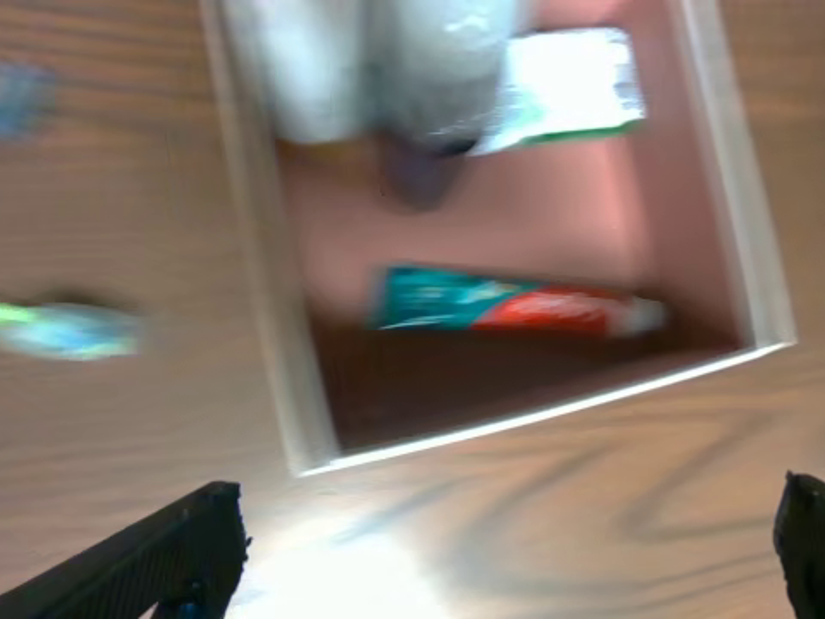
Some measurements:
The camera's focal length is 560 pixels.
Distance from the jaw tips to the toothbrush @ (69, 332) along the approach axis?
~14.3 centimeters.
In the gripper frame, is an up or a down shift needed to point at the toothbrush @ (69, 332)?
Down.
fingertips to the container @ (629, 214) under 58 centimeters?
Yes.
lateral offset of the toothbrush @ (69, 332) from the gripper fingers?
Left: 18.9 centimeters.
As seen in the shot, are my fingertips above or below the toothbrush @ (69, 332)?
Below.
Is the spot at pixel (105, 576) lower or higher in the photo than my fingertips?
Lower.
